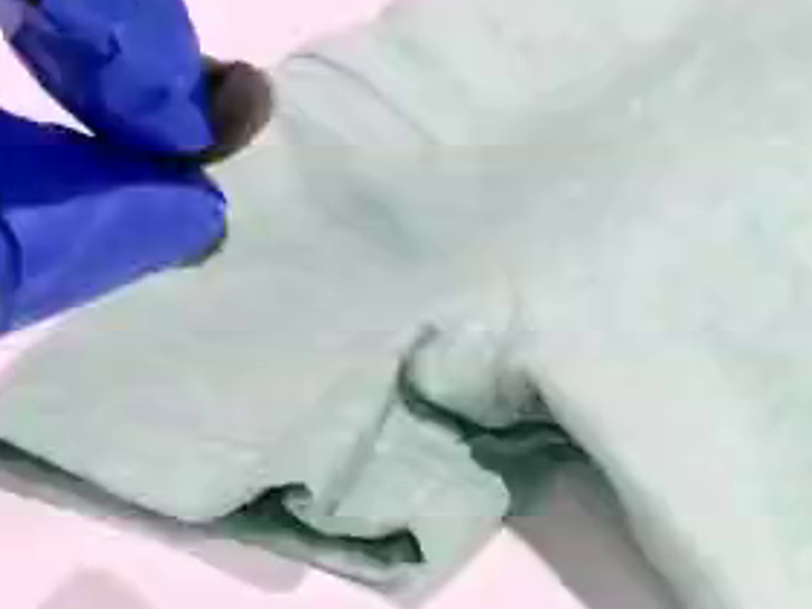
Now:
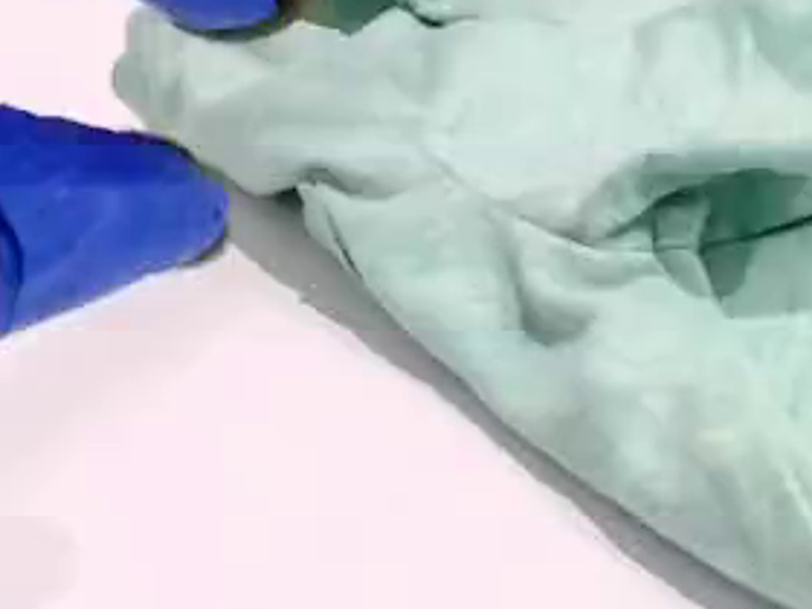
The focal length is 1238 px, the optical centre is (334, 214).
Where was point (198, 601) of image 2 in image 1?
out of view
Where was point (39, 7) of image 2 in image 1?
out of view
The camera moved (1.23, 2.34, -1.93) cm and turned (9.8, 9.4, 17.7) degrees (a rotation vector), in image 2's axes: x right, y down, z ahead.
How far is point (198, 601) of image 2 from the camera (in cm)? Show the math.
Match in image 1: out of view, so can't triangulate
Depth by eye ≈ 13.5 cm
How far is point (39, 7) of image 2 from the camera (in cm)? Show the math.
Match in image 1: out of view, so can't triangulate
Depth by eye ≈ 40.4 cm
